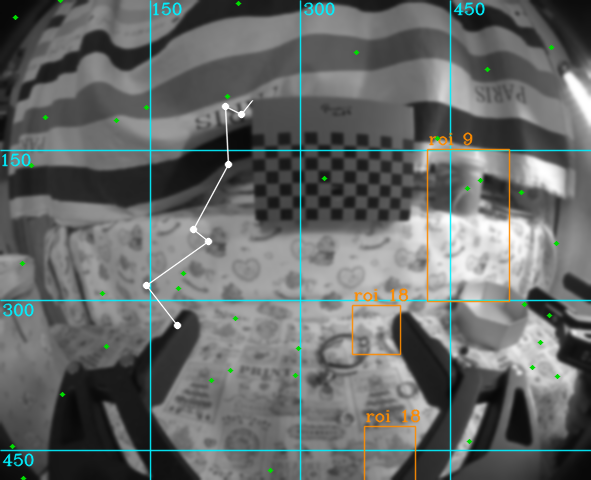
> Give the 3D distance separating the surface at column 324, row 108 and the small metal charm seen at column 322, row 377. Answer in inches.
It comes to 10.2 inches.
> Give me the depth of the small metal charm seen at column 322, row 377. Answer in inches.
7.3 inches.
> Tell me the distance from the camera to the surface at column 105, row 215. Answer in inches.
The camera is 10.5 inches from the surface at column 105, row 215.
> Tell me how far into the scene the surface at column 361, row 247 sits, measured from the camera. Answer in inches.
10.5 inches from the camera.
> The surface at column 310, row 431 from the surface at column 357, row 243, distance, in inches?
I'd say 8.1 inches.
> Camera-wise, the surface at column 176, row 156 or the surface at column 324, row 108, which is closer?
It's the surface at column 324, row 108.
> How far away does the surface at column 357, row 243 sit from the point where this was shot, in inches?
Roughly 10.4 inches from the viewpoint.
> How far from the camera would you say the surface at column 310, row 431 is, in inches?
Close to 5.3 inches.
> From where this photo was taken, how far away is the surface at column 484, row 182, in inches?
Looks like 13.9 inches.
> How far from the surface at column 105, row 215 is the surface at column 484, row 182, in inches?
Straight line: 28.8 inches.
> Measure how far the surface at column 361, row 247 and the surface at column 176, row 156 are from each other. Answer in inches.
Around 10.2 inches.
